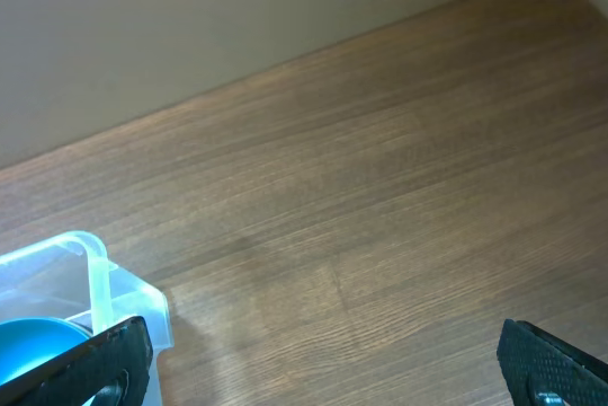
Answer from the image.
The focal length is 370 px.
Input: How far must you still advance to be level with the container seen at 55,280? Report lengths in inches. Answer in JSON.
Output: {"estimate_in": 7.3}
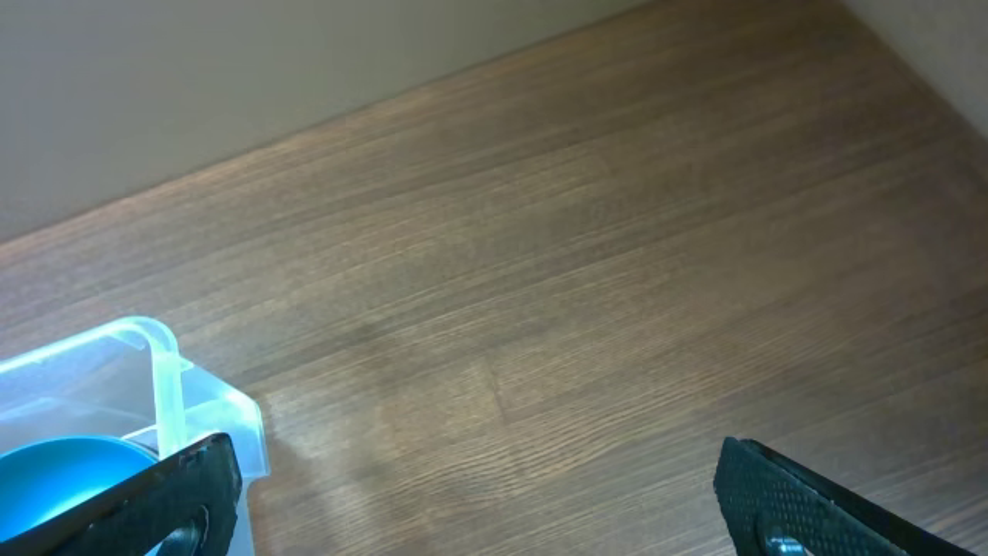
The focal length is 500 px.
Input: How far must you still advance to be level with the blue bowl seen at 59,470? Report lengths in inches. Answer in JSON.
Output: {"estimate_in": 6.8}
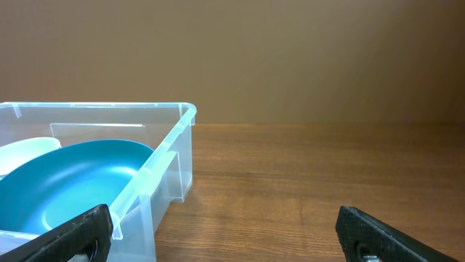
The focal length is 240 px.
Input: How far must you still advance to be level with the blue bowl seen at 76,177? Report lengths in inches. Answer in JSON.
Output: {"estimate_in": 9.1}
